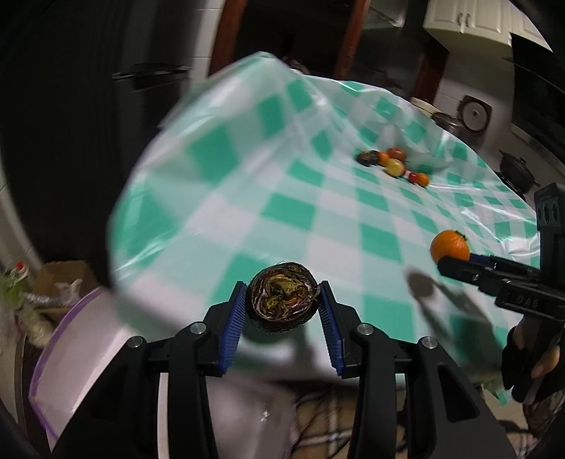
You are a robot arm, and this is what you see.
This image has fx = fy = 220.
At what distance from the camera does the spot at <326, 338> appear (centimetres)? Approximately 9.1 cm
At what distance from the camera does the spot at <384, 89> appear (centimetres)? Approximately 47.9 cm
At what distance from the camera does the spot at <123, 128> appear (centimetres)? Approximately 35.6 cm
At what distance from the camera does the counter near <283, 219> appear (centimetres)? Approximately 23.6 cm
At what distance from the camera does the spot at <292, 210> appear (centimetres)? Approximately 25.3 cm
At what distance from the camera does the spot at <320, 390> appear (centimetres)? Approximately 11.2 cm
